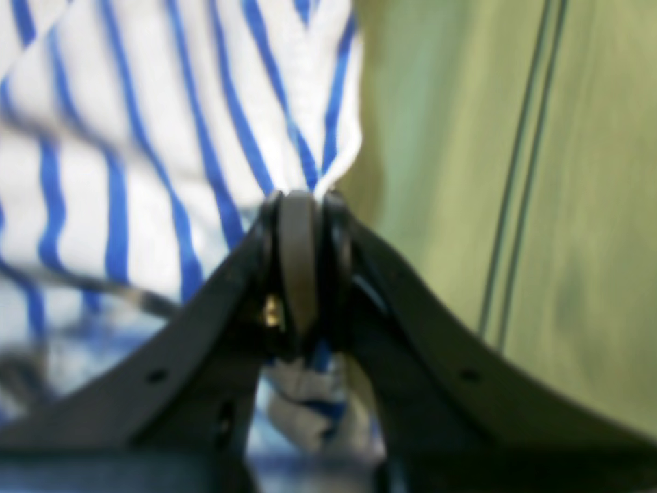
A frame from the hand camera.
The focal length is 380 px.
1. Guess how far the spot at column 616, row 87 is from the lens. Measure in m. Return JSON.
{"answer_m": 0.108}
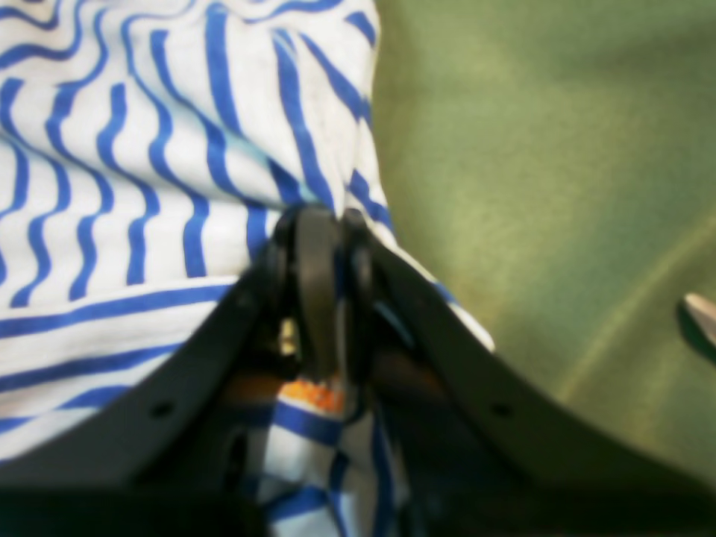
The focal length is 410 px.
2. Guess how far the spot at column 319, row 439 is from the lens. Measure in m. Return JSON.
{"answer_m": 0.103}
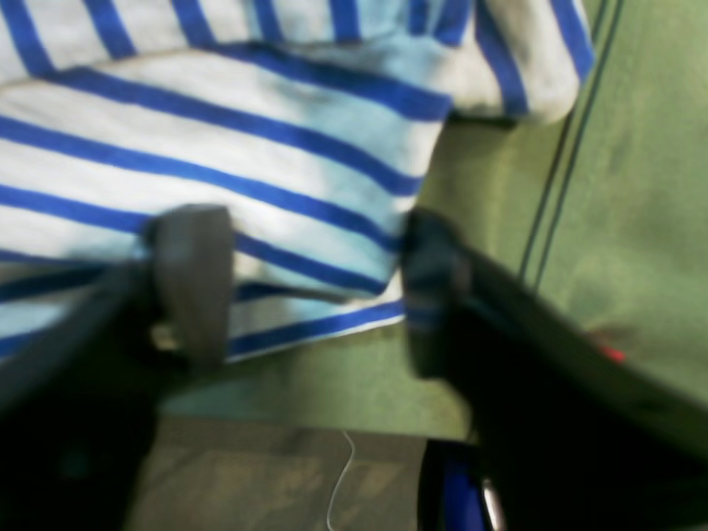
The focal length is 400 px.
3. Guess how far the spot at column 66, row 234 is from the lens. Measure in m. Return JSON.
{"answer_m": 0.099}
